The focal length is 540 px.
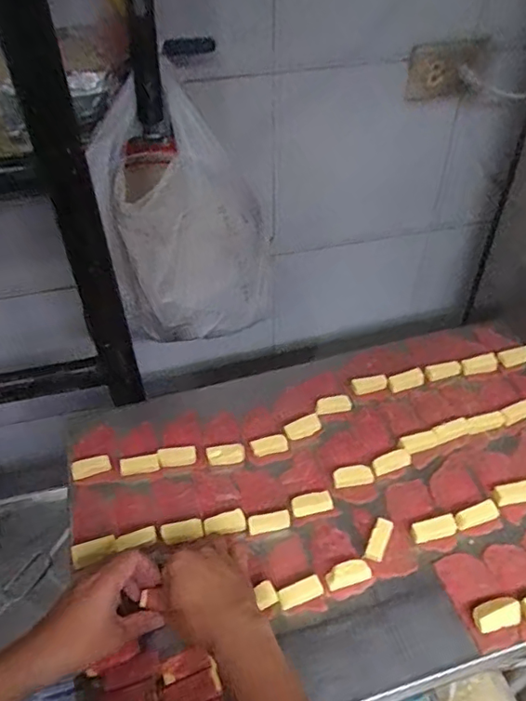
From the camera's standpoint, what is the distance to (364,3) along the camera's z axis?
832 mm

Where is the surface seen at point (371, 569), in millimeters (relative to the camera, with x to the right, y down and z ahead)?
(118, 239, 594)

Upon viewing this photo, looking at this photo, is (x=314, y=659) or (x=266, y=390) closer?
(x=314, y=659)

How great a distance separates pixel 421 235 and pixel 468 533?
629 millimetres

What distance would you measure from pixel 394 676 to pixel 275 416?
0.331 m

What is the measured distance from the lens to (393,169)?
0.979 meters

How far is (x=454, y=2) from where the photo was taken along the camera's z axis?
858 millimetres

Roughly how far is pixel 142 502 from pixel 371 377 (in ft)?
1.159

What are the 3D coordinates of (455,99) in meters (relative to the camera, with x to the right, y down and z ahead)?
(0.307, -0.399, 0.864)

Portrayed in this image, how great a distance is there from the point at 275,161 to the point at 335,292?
0.334 m

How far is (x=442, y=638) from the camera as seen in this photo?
538mm

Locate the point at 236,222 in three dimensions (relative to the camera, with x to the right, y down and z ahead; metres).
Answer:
(-0.036, -0.175, 0.744)

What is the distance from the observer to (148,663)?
1.709 feet

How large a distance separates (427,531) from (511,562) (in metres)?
0.092

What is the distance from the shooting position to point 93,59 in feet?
2.135

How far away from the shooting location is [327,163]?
930 mm

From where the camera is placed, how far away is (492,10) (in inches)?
31.92

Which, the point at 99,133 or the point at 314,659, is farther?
the point at 99,133

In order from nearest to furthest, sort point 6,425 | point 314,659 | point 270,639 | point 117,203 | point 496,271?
point 270,639, point 314,659, point 117,203, point 496,271, point 6,425

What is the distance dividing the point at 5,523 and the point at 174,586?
49.5cm

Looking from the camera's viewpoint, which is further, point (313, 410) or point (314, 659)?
point (313, 410)

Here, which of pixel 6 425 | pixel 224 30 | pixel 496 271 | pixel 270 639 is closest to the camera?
pixel 270 639

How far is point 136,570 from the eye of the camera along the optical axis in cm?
53.8
